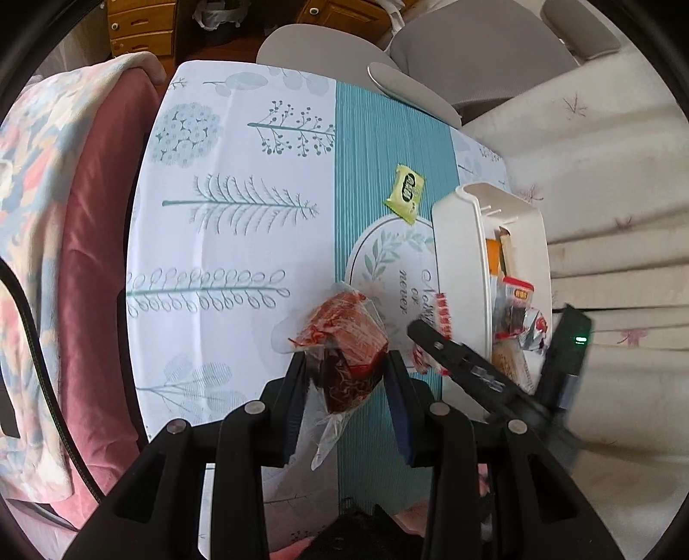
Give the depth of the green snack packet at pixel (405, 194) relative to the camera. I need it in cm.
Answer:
Looks like 30.7 cm.
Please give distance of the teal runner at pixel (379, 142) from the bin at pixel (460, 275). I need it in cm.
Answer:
approx 20.6 cm
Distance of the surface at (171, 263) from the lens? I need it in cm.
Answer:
Close to 20.5 cm.
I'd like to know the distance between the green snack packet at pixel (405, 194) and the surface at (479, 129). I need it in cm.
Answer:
About 36.4 cm apart.
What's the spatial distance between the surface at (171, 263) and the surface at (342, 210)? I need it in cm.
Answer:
About 18.8 cm.
